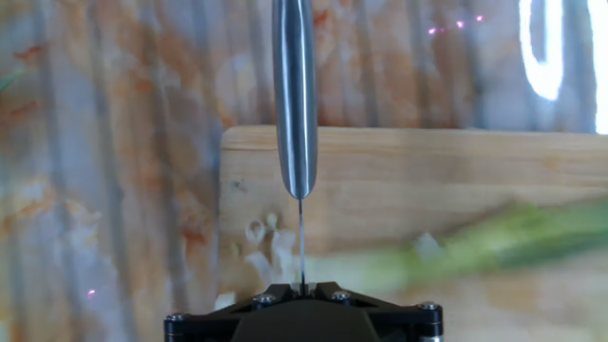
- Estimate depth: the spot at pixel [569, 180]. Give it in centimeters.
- The depth is 31.4 cm.
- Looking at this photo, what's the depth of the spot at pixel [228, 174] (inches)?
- Looks like 12.2 in.
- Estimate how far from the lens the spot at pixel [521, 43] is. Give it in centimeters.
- Somewhere near 32.6 cm.
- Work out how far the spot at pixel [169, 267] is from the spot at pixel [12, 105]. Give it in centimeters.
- Estimated: 17.0 cm.
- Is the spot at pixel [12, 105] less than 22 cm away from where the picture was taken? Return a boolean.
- false
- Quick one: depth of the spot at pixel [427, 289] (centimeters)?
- 31.3 cm from the camera.
